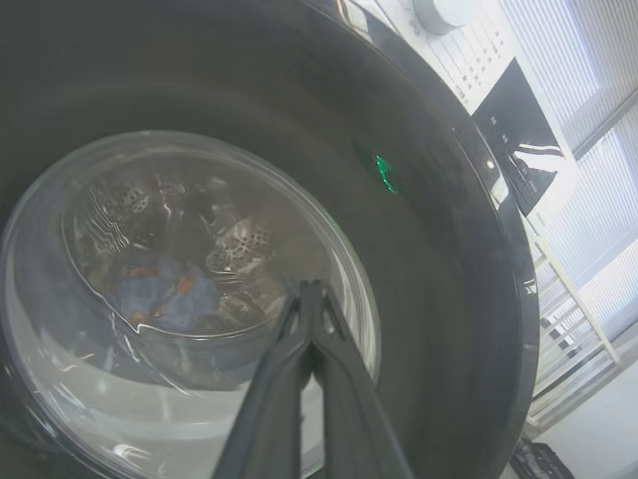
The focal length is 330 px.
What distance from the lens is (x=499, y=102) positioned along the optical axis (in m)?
0.29

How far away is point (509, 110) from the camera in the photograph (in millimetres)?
300

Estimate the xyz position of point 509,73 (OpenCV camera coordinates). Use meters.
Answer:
(0.173, -0.151, 0.285)

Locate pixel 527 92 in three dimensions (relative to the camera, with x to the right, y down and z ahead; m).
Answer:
(0.200, -0.141, 0.302)

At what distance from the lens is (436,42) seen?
0.25 meters

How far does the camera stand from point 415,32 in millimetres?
240

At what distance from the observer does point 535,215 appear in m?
0.37

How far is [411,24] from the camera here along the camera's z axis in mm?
236

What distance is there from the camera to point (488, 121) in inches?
11.62

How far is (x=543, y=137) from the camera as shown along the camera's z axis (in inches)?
13.02

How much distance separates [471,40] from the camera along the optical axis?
25.9 centimetres
